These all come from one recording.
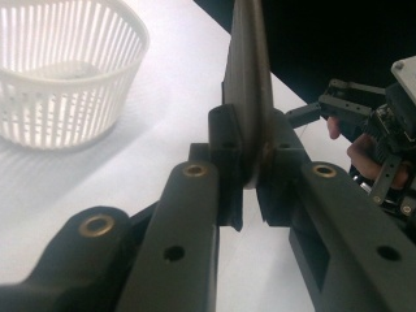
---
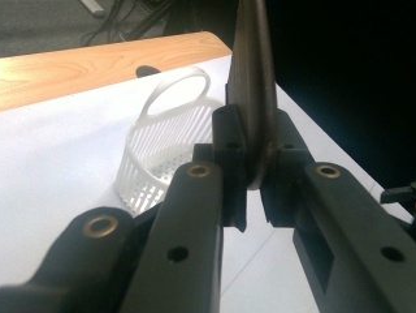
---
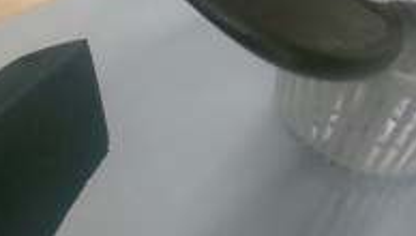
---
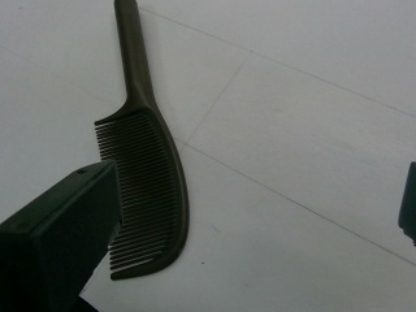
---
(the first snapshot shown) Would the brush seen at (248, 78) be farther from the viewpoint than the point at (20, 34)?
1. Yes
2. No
2
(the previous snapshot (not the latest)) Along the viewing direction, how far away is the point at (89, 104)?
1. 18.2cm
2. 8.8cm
2
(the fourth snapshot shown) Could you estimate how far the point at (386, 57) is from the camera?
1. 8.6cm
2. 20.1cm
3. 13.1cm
2
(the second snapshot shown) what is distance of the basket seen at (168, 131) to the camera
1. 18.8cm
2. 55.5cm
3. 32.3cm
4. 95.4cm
3
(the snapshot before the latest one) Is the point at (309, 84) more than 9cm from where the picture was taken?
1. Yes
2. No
1
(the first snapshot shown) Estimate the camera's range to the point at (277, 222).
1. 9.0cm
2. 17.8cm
1
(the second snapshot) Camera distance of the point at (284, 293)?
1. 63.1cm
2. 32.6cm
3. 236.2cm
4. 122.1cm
2
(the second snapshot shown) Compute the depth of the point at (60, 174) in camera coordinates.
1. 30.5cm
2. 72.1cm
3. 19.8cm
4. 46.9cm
1
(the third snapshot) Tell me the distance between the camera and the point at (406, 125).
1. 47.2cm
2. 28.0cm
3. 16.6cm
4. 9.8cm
3
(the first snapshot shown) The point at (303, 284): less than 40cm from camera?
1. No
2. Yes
2
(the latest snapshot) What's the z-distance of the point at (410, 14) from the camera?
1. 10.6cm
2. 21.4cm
2
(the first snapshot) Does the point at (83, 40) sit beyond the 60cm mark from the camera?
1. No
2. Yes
1
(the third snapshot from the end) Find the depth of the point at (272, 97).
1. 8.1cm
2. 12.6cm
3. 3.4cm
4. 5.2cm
1
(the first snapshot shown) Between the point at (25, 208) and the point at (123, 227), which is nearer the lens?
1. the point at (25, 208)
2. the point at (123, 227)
2
